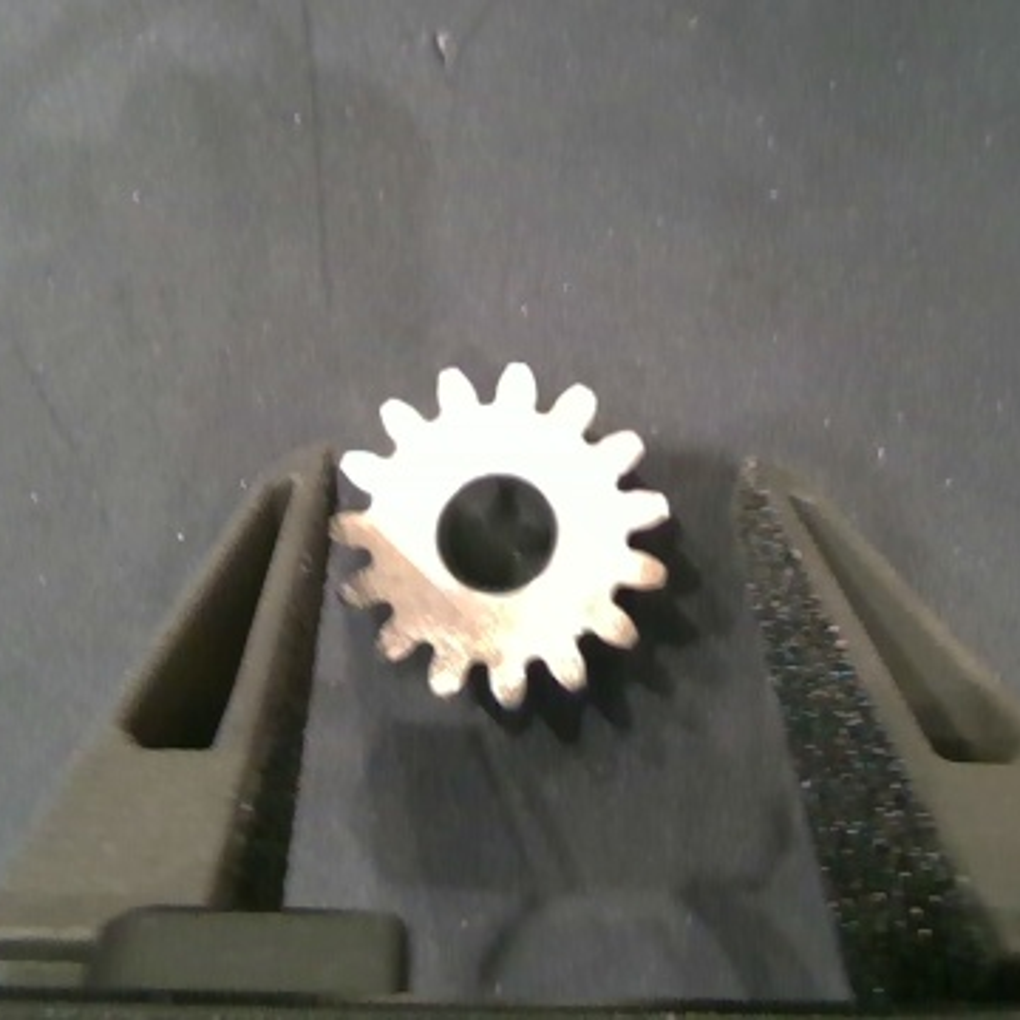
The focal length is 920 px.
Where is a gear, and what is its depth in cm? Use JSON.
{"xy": [500, 590], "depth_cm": 12.0}
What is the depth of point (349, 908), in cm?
13.9
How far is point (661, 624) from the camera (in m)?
0.14
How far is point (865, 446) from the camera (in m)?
0.14
